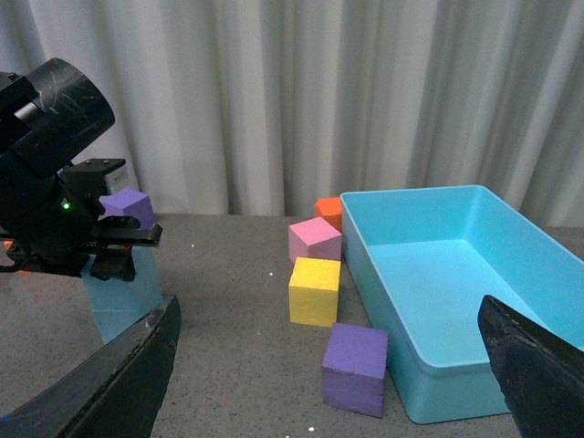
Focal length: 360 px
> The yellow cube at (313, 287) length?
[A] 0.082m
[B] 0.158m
A
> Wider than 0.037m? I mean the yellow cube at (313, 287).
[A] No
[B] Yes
B
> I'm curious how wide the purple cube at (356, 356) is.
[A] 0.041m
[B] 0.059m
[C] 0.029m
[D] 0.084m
B
